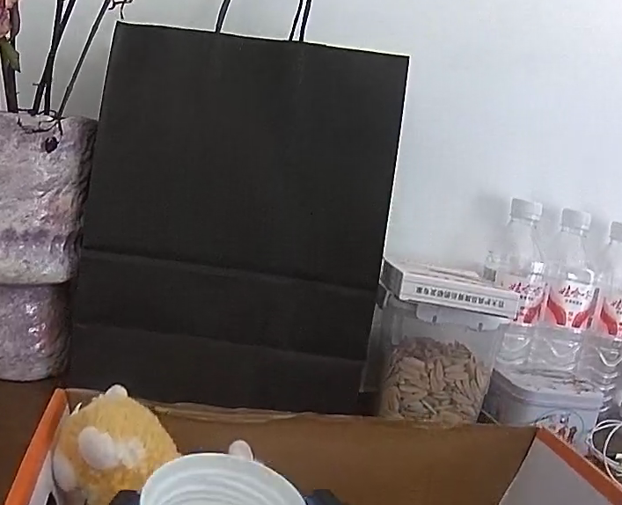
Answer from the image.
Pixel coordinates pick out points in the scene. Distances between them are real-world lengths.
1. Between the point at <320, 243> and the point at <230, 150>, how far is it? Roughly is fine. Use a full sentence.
The direct distance between the point at <230, 150> and the point at <320, 243> works out to 11 cm.
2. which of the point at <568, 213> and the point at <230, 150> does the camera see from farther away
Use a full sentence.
Between the point at <568, 213> and the point at <230, 150>, the more distant from the lens is the point at <568, 213>.
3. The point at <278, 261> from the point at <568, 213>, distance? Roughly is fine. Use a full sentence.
The distance from the point at <278, 261> to the point at <568, 213> is 33 cm.
